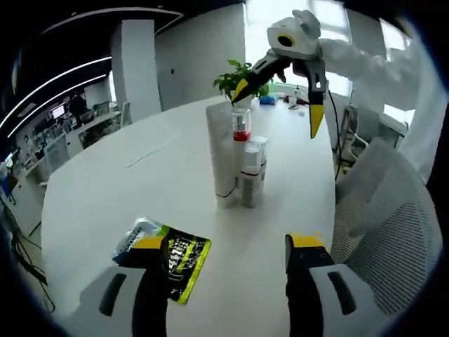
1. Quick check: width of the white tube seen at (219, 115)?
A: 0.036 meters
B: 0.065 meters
A
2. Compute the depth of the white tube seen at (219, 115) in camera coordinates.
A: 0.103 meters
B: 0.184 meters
B
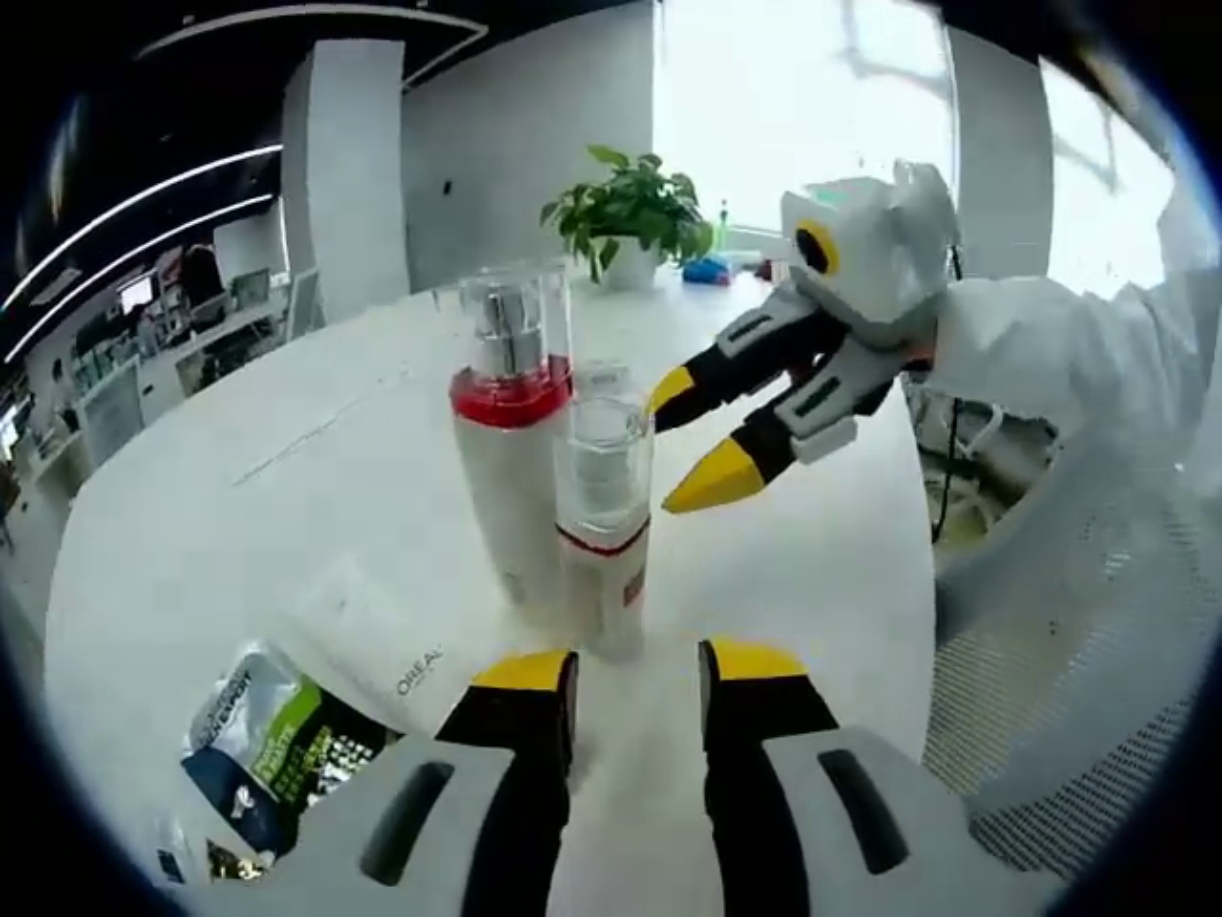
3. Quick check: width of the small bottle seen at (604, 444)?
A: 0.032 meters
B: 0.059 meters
A
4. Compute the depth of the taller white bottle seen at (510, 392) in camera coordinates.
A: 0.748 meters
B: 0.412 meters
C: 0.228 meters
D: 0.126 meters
D
